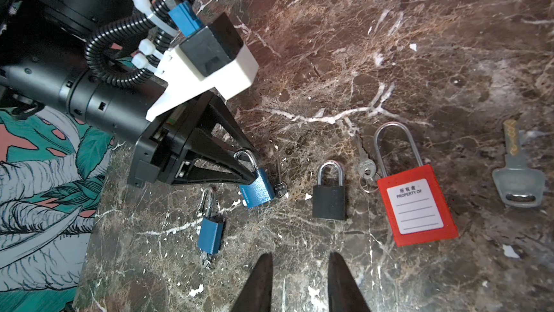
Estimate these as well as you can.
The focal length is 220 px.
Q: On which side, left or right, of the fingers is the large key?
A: right
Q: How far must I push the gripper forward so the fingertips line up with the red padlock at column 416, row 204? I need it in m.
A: 0.052
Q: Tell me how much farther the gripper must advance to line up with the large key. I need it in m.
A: 0.048
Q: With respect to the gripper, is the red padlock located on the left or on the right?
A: right
